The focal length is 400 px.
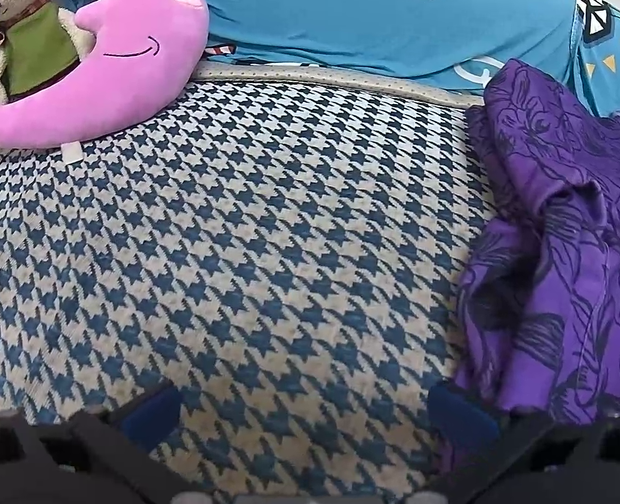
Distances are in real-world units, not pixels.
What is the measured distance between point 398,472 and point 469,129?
0.288m

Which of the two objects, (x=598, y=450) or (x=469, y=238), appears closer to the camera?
(x=598, y=450)

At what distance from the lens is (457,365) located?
200 millimetres

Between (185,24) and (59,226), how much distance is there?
0.233 meters

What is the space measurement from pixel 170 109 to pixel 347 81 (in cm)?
19.1

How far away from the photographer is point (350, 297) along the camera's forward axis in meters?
0.225

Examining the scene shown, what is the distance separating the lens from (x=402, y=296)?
0.757 ft

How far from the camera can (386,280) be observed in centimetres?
23.6

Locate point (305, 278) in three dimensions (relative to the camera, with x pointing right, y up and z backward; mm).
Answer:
(-3, -16, -240)

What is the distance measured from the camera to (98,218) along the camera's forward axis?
10.42 inches

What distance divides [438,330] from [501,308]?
0.134ft

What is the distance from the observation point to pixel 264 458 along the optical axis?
0.527 feet

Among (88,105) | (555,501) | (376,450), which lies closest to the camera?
(555,501)

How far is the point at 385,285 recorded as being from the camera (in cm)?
23.3

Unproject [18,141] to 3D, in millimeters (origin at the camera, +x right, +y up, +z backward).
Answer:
(-271, 112, -289)

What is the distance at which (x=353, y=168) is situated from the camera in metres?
0.310

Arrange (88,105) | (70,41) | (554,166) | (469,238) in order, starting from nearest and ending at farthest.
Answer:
(554,166) → (469,238) → (88,105) → (70,41)

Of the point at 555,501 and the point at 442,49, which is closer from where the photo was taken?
the point at 555,501

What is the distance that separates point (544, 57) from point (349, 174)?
30.0cm

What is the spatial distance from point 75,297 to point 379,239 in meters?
0.199

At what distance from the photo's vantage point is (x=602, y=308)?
0.184m

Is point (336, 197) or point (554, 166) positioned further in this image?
point (336, 197)

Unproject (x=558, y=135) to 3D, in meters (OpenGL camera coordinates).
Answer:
(0.195, 0.097, -0.261)
